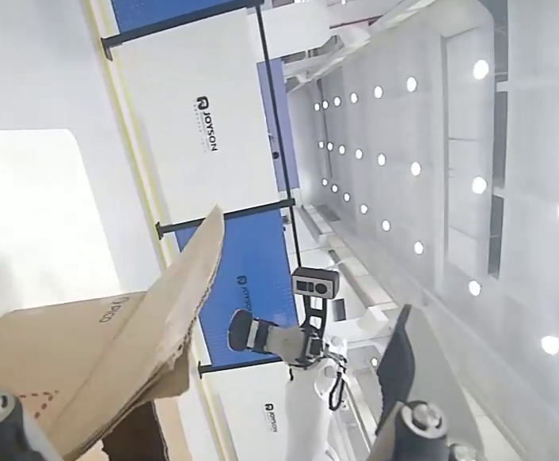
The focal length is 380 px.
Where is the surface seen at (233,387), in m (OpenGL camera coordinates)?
(-0.429, -1.535, -3.527)

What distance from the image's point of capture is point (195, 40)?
2.772 metres

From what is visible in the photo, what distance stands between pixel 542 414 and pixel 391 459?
659.8cm

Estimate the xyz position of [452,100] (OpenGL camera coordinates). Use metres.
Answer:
(2.689, 2.006, -6.718)

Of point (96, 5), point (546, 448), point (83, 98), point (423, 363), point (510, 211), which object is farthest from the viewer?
point (510, 211)

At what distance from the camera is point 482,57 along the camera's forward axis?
20.071 feet

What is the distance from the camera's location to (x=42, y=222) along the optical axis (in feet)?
1.521

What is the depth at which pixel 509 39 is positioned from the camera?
566.9cm

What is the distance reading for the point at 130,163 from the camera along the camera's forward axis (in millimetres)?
2925

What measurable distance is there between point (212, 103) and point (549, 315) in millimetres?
5188

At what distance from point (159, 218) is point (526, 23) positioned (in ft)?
17.274

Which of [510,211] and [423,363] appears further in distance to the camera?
[510,211]

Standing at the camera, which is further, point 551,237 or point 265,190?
point 551,237

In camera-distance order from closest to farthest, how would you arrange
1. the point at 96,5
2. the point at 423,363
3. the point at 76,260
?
the point at 423,363 < the point at 76,260 < the point at 96,5

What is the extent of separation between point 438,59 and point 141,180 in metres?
5.739

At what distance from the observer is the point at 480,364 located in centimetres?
605.9

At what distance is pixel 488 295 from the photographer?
629.0 centimetres

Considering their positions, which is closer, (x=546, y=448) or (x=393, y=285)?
(x=546, y=448)

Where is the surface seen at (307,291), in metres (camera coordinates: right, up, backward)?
(0.043, -0.092, -0.582)

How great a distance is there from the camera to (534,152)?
545.7cm

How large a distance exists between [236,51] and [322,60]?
562.7 cm

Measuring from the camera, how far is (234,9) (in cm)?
273.8

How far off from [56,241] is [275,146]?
2.605 meters
